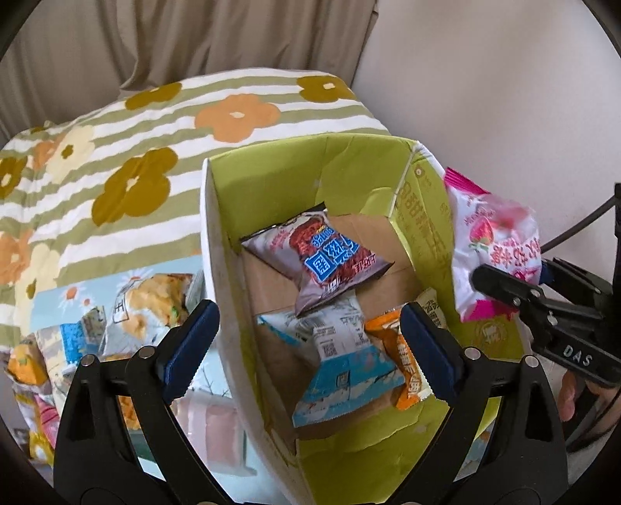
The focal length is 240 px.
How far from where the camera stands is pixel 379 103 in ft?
3.45

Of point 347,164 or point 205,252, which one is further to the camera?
point 347,164

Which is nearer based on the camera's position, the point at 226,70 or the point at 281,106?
the point at 281,106

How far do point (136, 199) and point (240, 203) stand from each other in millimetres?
509

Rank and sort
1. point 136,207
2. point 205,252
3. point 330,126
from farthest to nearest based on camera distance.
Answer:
point 330,126, point 136,207, point 205,252

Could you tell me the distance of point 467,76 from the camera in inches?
22.39

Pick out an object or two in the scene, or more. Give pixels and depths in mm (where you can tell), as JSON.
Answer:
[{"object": "flowered striped quilt", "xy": [117, 155], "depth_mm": 601}, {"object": "silver-red snack pack", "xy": [326, 256]}, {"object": "blue-white pack", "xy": [342, 361]}, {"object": "green cardboard box", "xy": [272, 171], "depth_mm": 244}, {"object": "orange pack", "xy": [407, 371]}]

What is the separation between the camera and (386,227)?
354 millimetres

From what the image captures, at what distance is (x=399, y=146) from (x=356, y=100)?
30.59 inches

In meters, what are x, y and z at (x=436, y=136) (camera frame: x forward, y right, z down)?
(0.809, 0.511, -0.415)

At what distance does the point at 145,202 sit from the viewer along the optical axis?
1.771 feet

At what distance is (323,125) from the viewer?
780 millimetres

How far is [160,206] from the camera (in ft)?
1.79

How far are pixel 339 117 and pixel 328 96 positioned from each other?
0.557 feet

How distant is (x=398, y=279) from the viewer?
31.7cm

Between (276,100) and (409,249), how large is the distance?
0.81 metres

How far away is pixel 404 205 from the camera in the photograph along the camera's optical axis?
330 millimetres

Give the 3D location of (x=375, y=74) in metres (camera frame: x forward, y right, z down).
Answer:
(0.999, 0.343, -0.851)
